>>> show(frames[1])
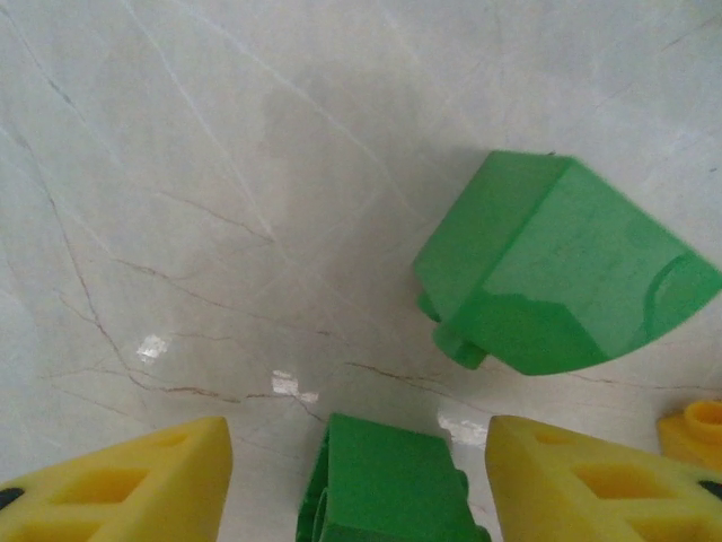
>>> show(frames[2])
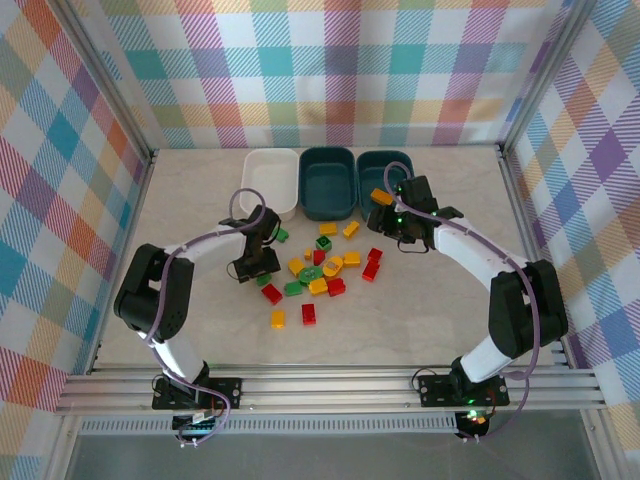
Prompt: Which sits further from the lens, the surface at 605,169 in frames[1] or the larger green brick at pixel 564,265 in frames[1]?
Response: The surface at 605,169 in frames[1] is farther.

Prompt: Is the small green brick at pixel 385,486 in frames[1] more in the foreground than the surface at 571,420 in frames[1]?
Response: Yes

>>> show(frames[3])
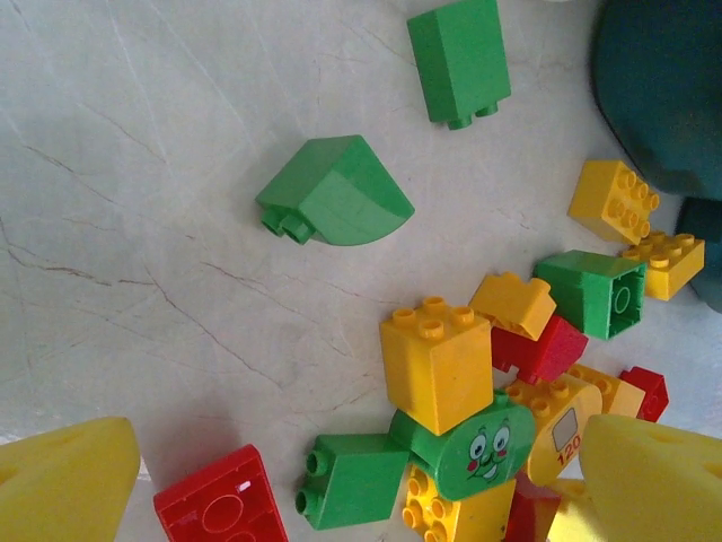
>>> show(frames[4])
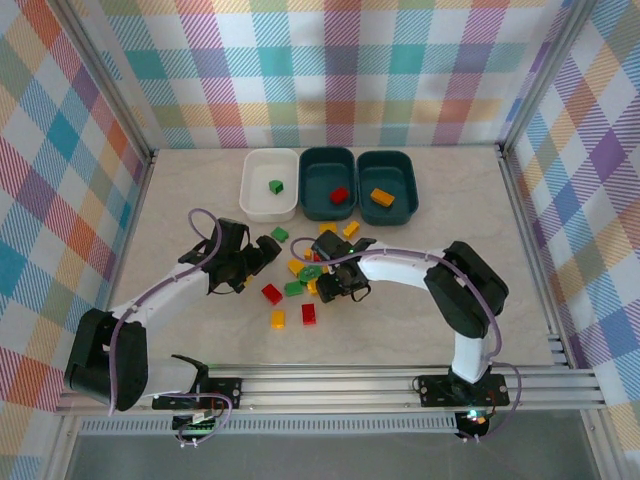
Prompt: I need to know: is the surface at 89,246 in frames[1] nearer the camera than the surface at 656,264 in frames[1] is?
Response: No

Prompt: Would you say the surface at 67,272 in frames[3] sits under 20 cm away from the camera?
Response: Yes

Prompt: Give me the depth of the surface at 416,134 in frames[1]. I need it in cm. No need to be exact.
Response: 9 cm from the camera.

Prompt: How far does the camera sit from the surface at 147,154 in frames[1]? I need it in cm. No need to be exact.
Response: It's 9 cm away.

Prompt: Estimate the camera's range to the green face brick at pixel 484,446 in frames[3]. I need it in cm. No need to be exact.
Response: It's roughly 19 cm from the lens.

